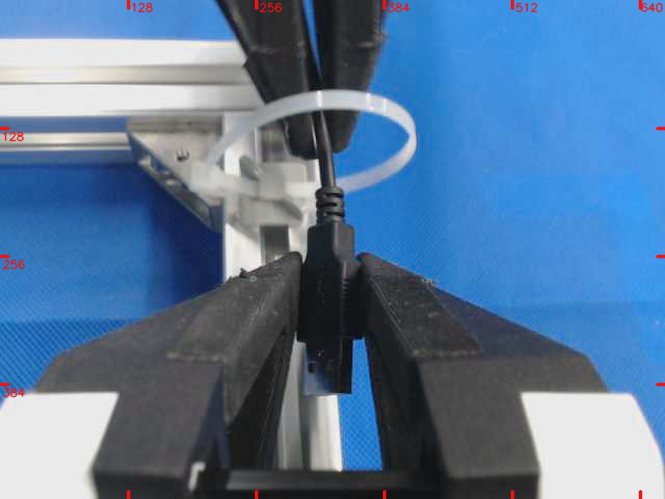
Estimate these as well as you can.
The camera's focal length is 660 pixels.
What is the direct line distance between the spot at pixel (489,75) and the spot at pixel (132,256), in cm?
roughly 15.6 cm
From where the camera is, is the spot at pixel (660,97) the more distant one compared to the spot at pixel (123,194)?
yes
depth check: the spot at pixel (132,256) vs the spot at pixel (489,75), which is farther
the spot at pixel (489,75)
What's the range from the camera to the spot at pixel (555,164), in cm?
roughly 24.9 cm
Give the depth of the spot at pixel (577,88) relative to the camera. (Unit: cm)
roughly 26.8 cm
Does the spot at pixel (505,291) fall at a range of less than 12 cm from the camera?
no
